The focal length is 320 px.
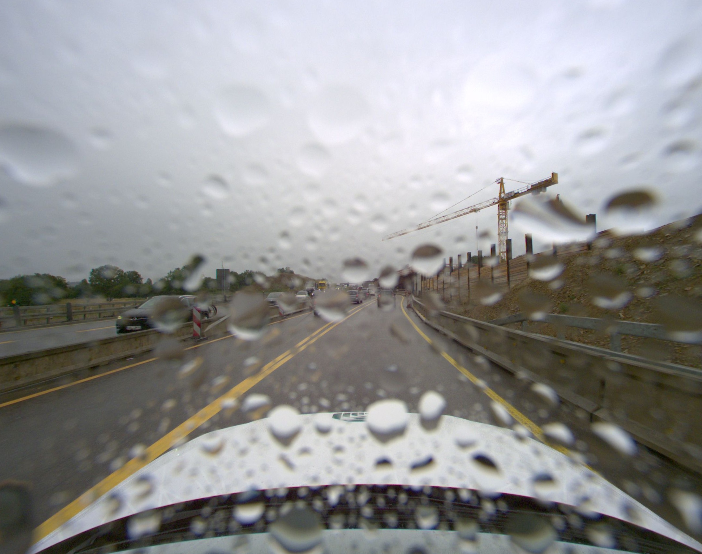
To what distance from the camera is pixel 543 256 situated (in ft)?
78.8

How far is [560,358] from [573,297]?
915 cm

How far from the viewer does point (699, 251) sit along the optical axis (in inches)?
357

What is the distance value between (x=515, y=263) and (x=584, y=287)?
16.9 m

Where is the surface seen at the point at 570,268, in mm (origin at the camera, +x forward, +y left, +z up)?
(14231, -9887, 361)

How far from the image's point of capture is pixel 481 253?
3512 cm

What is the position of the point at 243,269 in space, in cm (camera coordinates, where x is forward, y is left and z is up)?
(1157, 394, 25)

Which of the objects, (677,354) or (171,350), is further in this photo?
(171,350)

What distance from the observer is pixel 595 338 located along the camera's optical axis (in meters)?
8.45

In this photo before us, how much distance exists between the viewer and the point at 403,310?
80.2 feet

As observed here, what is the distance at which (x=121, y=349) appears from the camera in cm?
785

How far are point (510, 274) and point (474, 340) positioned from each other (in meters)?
23.2

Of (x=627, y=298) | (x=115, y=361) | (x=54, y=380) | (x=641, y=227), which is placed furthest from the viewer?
(x=641, y=227)

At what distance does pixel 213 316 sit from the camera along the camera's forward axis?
1105cm

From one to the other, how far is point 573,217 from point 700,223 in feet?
128

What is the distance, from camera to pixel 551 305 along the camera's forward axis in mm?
12468

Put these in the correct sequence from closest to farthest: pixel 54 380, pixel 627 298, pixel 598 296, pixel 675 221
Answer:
pixel 54 380 < pixel 627 298 < pixel 598 296 < pixel 675 221

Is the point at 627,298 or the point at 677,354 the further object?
the point at 627,298

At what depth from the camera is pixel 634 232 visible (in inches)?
653

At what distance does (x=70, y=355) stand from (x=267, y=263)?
45.2 ft

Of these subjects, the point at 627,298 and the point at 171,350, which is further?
the point at 171,350

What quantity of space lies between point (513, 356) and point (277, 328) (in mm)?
16067

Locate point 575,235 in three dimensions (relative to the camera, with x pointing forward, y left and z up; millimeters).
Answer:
(41640, -29430, 5318)
